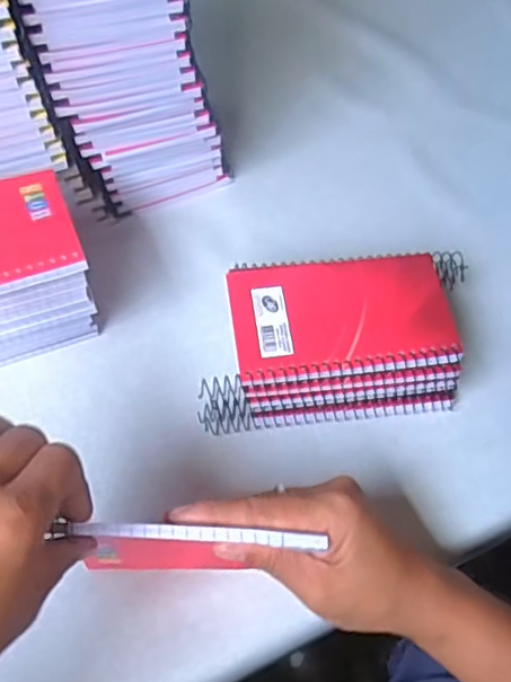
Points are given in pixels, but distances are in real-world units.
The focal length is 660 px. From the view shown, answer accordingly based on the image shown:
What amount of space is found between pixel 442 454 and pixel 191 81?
286 mm

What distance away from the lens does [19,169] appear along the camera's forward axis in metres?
0.44

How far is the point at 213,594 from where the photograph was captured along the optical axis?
0.35 m

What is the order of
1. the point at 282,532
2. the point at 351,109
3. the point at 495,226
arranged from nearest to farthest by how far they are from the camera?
the point at 282,532 → the point at 495,226 → the point at 351,109

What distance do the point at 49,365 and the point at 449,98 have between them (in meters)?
0.40

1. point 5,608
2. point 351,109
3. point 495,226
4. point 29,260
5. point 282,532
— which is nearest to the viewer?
point 5,608

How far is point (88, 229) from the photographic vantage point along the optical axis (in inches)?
19.71

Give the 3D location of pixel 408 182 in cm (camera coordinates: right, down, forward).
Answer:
(12.1, -12.4, 52.6)

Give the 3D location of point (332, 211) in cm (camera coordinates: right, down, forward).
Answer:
(6.0, -9.9, 52.0)

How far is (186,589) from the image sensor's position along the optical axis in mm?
354

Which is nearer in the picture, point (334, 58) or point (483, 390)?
point (483, 390)

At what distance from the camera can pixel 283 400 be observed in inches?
15.22

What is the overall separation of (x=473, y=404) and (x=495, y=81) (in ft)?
1.05

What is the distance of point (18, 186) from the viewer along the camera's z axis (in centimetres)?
41.8

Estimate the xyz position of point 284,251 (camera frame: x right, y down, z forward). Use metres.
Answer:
(0.022, -0.065, 0.500)

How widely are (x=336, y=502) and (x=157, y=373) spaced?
0.18 m

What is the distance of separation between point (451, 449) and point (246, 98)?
1.158 feet

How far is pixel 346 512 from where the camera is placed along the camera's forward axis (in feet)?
0.98

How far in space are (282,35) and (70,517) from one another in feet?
1.68

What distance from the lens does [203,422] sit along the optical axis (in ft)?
1.33

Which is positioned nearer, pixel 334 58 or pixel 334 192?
pixel 334 192

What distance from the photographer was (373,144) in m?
0.55
